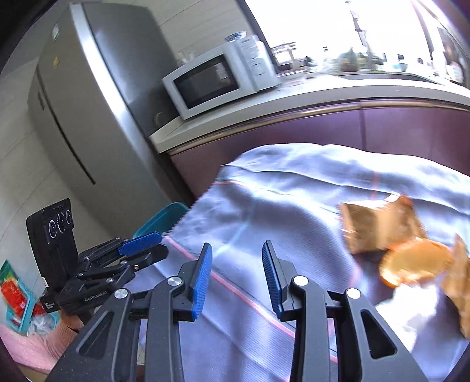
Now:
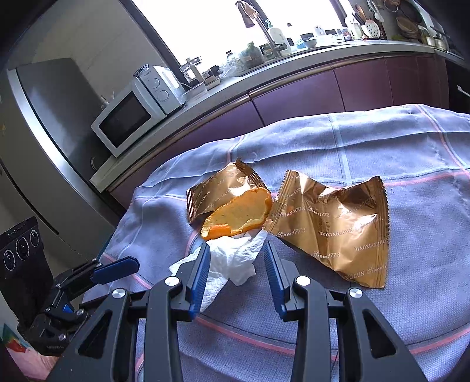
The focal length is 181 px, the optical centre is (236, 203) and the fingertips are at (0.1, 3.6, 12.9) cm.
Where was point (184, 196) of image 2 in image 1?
[331, 210]
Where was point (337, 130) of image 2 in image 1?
[466, 196]
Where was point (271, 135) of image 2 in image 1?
[417, 174]
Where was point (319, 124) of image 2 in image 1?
[452, 181]
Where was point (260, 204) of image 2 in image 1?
[441, 260]
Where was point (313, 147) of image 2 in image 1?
[451, 205]
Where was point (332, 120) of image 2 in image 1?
[459, 180]
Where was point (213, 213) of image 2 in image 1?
[390, 252]
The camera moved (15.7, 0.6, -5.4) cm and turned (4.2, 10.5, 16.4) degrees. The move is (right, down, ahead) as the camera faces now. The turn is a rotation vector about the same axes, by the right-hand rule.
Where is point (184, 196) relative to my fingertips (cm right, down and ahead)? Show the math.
In image 1: (331, 210)
Lens distortion: large, but it has little effect on this depth
Without the rotation = (331, 210) rotated by (-4.2, -10.5, -16.4) degrees = (293, 202)
Shift in x = 293 - 184 = 109 px
Pixels from centre = 293 - 236 = 57 px
Depth = (focal length * move right - pixels from centre * move ahead) / shift = (181 * 15.7 - 57 * (-5.4)) / 109 = (2841.7 - (-307.8)) / 109 = 3149.5 / 109 = 28.9 cm
Right of the camera: about -8.5 cm
Down from the camera: about -1.1 cm
From the fingertips = (right, down, depth) - fingertips = (-8.5, -1.1, 28.9) - (0.1, 3.6, 12.9) = (-8.6, -4.7, 16.0) cm
Between the fingers? no
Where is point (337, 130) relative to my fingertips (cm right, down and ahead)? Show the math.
In image 1: (466, 196)
Lens distortion: too large to triangulate
Estimated depth: about 20.0 cm
Right of the camera: about 13.5 cm
Down from the camera: about -9.7 cm
From the fingertips = (right, down, depth) - fingertips = (13.5, -9.7, 20.0) - (0.1, 3.6, 12.9) = (13.4, -13.3, 7.1) cm
Between the fingers? no
